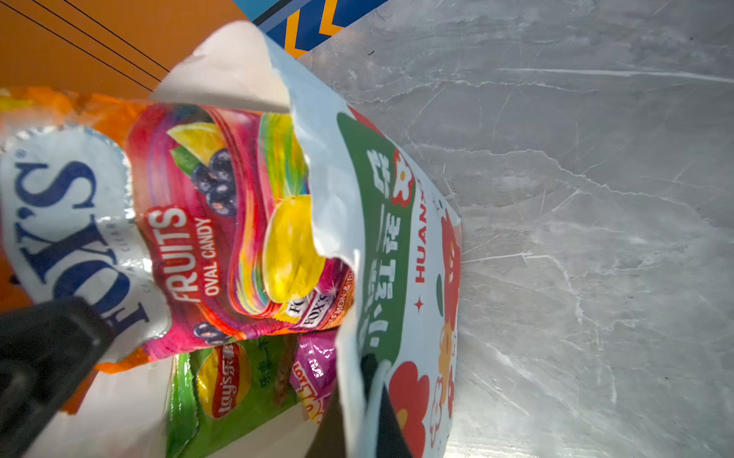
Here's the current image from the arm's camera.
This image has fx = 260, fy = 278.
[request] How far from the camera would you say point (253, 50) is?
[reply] Depth: 9 cm.
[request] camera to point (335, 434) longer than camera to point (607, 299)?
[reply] Nope
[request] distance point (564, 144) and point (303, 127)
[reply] Around 30 cm, point to point.
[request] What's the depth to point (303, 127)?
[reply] Its depth is about 8 cm.
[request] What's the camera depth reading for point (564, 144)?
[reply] 27 cm from the camera.
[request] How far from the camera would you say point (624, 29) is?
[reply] Depth: 26 cm.
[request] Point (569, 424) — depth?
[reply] Roughly 22 cm.
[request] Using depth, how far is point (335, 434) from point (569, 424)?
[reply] It's about 28 cm.
